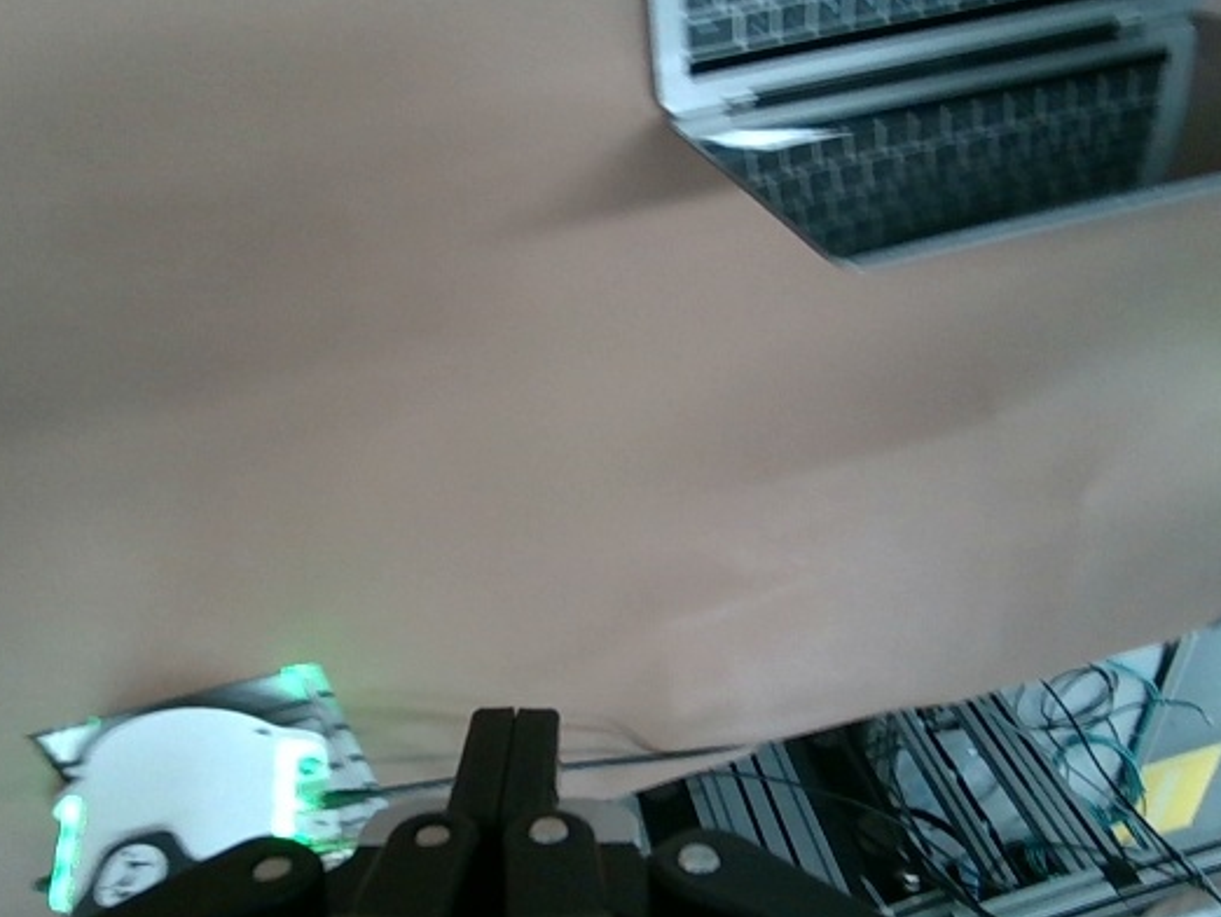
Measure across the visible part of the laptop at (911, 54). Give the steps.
Actual size ≈ 26.5 cm
Endpoints: (653, 54), (1194, 54)
Size in pixels = 1194 - 653 = 541 px
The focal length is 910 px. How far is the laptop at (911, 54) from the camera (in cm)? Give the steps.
Depth = focal length · actual size / size in pixels = 910 · 26.5 / 541 = 44.6 cm
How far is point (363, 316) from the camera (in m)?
0.491
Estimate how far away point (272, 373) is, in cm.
49.8
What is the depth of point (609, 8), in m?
0.429
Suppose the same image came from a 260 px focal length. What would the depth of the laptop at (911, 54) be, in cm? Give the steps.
Depth = focal length · actual size / size in pixels = 260 · 26.5 / 541 = 12.7 cm
